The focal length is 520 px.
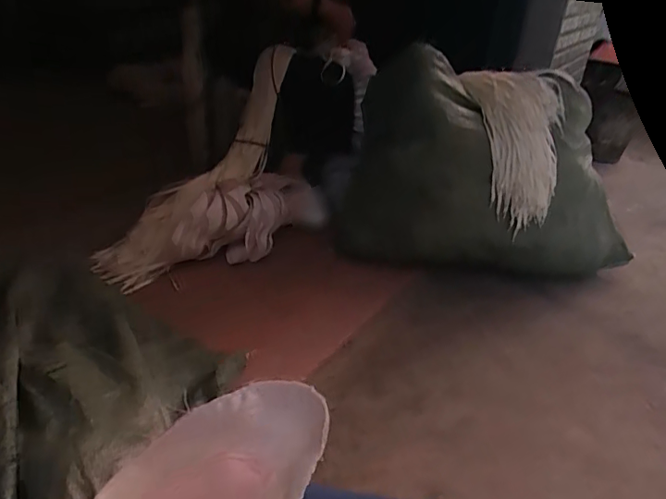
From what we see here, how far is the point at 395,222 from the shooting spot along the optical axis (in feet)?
4.451

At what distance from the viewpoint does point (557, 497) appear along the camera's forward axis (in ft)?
2.939

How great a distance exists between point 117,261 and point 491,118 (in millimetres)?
1006

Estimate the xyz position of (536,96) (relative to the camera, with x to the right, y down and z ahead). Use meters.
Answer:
(0.519, -0.389, 1.317)

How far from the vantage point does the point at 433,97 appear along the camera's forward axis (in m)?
1.302

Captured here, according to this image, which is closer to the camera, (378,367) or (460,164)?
(378,367)

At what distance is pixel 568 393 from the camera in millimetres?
1088

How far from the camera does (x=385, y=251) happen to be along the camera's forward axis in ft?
4.562

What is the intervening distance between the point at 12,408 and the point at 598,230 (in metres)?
1.446

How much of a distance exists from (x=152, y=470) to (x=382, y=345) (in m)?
0.806

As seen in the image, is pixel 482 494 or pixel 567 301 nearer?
pixel 482 494

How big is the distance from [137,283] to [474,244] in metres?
0.856

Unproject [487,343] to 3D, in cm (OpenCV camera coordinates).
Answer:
(36.3, 22.0, 121.4)

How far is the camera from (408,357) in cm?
116.2

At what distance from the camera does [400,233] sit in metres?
1.369

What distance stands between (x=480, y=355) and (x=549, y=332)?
217 millimetres

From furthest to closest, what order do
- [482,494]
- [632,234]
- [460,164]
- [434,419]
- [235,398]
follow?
1. [632,234]
2. [460,164]
3. [434,419]
4. [482,494]
5. [235,398]

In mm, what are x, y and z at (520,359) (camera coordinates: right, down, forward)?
(425, 251, 1174)

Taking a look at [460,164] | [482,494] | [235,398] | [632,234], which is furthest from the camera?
[632,234]

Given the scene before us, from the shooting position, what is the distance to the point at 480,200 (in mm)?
1301

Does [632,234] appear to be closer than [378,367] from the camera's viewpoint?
No

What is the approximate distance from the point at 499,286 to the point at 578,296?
0.883 ft

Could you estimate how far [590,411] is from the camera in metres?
1.045
